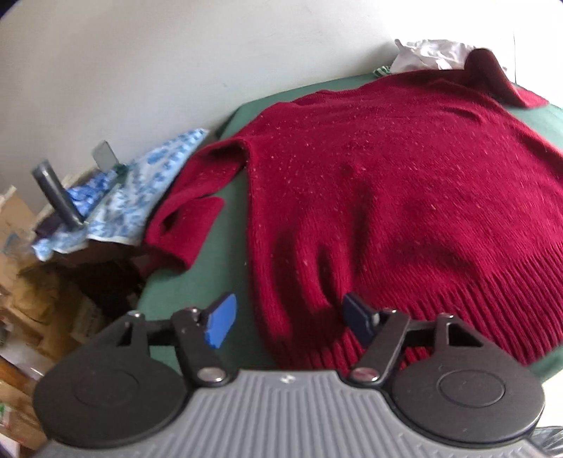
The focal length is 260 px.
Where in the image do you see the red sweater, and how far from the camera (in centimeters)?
(404,197), 21.1 centimeters

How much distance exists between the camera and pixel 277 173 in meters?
0.300

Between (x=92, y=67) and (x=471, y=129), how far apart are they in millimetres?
1052

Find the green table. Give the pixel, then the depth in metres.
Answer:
[211,253], 0.252 metres

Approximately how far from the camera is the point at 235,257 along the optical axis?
0.239 metres

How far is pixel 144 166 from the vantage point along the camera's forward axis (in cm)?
60.5

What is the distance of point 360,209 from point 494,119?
0.295 metres

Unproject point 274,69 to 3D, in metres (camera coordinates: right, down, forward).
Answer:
(-0.037, -0.486, 0.647)

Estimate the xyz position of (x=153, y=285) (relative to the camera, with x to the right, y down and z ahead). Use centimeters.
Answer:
(-13.7, 4.9, 24.4)

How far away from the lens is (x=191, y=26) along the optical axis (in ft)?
1.769

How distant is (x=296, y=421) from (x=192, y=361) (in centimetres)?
3.5

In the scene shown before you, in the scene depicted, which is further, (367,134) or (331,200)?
(367,134)

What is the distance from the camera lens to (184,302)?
8.48 inches

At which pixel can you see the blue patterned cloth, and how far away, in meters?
[140,197], 0.467 meters

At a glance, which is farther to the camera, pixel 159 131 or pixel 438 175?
pixel 159 131

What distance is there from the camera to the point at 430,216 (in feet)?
0.609

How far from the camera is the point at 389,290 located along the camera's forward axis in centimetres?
15.9

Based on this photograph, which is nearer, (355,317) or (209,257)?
(355,317)

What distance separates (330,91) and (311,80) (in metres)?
0.229

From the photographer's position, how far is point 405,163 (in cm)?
24.3
